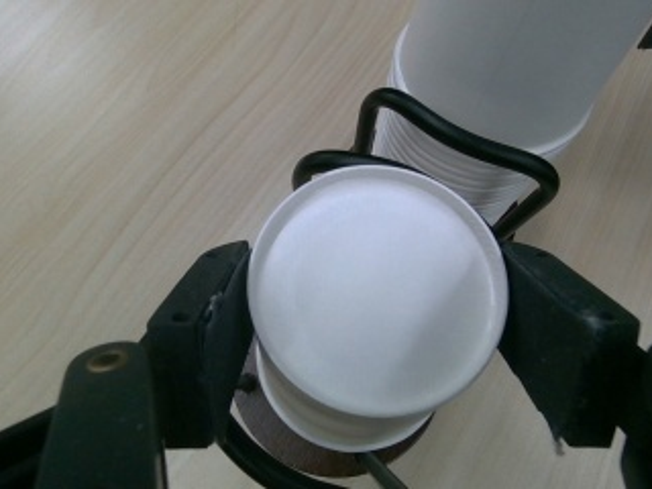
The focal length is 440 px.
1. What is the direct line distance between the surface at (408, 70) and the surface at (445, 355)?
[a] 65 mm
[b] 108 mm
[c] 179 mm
b
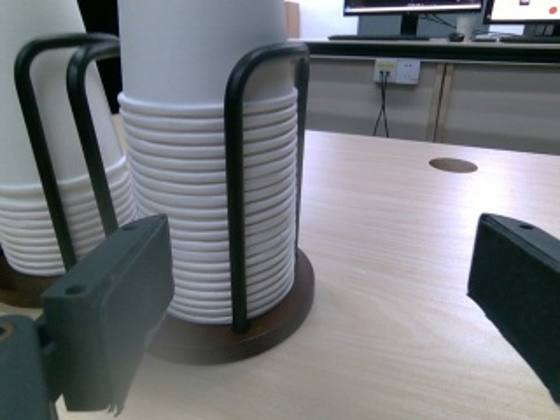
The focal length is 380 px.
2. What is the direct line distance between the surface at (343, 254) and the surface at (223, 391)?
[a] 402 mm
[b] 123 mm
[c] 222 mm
b
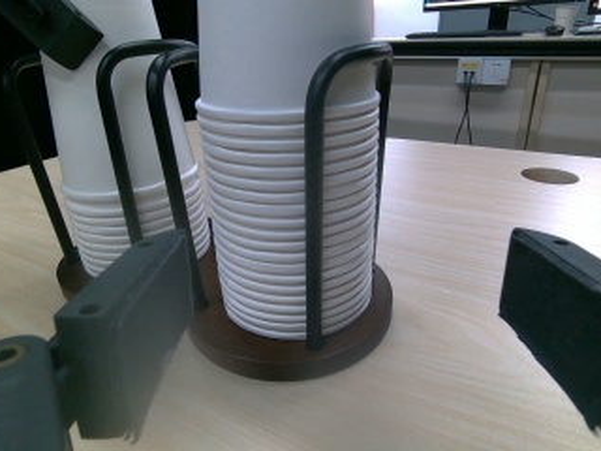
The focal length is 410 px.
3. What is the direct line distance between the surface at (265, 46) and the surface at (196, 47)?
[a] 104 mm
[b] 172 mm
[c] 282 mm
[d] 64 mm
d
